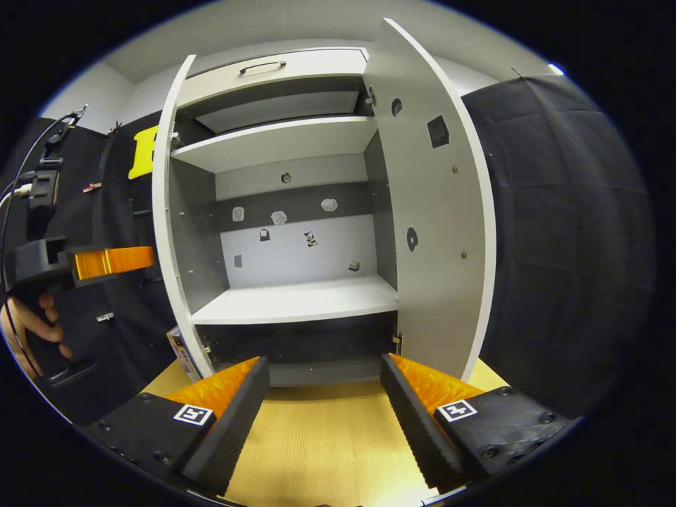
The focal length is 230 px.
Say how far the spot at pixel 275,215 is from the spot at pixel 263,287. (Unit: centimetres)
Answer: Roughly 26.7 centimetres.
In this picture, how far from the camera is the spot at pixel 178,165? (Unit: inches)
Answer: It's 16.5 inches away.
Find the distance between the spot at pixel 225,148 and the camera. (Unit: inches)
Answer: It's about 18.1 inches away.
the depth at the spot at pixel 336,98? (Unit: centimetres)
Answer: The depth is 52.1 centimetres.
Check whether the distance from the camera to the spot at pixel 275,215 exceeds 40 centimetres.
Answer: yep
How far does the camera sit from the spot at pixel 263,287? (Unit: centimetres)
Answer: Around 69.5 centimetres.
